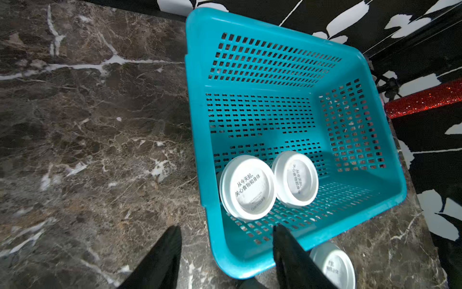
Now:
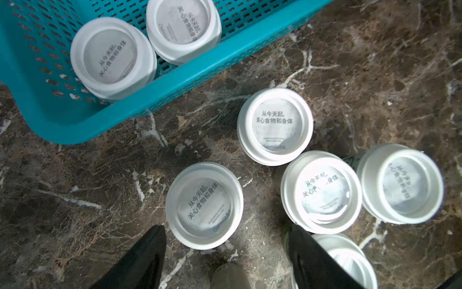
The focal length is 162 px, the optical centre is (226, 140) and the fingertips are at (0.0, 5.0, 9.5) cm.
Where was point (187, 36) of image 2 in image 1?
[294, 187]
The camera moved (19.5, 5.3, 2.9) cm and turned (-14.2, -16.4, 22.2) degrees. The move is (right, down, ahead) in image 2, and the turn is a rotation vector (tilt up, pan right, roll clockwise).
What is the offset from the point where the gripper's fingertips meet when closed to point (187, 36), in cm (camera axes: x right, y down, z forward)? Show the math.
In image 1: (294, 187)
Lens distortion: small
With the camera's turn undone = (294, 187) rotated by (14.2, 16.4, -22.2) degrees = (362, 108)
Shift in x = 362 − 187 = 175 px
Pixels from centre = 362 − 226 = 136 px
Depth = (focal length × move right − pixels from centre × move ahead) / shift = (162 × 19.5 − 136 × 2.9) / 175 = (3159 − 394.4) / 175 = 2764.6 / 175 = 15.8 cm
Right of the camera ≈ -3.9 cm
Down from the camera ≈ -9.4 cm
From the fingertips = (right, down, depth) − fingertips = (-3.9, -9.4, 15.8) − (0.0, 5.0, 9.5) = (-3.9, -14.4, 6.3) cm
Between the fingers? no
